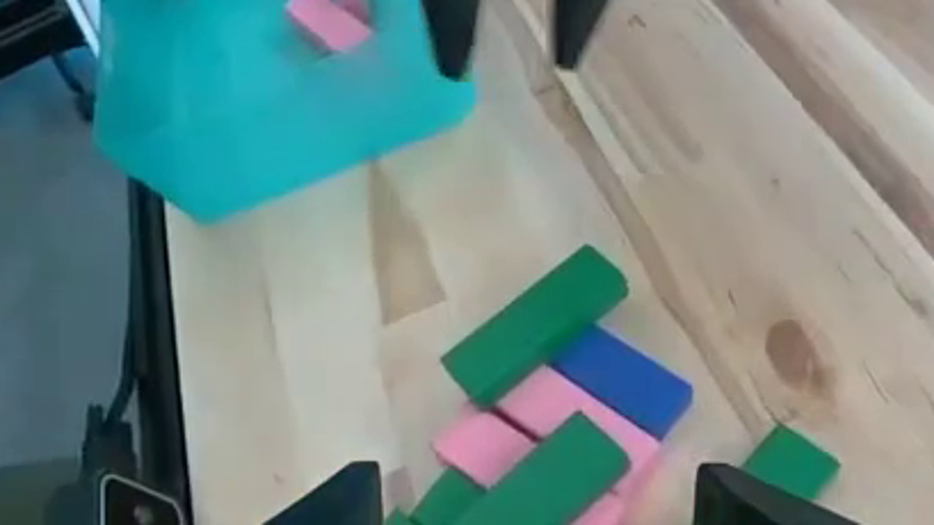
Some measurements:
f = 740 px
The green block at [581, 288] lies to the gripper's right.
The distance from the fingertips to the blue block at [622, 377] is 0.170 m.
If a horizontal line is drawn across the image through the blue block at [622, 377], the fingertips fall below it.
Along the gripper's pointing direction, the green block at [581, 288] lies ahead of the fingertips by 0.180 m.
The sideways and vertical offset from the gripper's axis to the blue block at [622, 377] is 0.038 m right and 0.045 m down.
